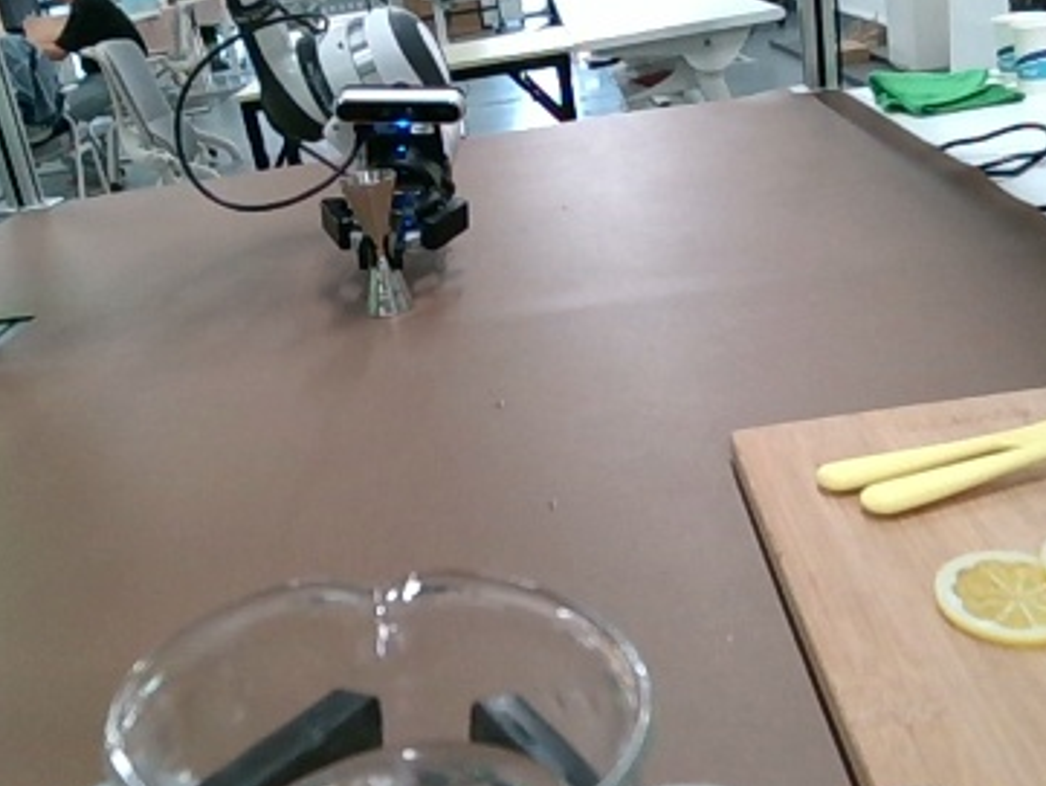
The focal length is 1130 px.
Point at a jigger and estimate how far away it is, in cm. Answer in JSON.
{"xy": [366, 187], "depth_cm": 89.0}
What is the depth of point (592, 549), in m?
0.557
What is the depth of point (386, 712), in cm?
14.7
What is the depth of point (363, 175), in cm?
89.5
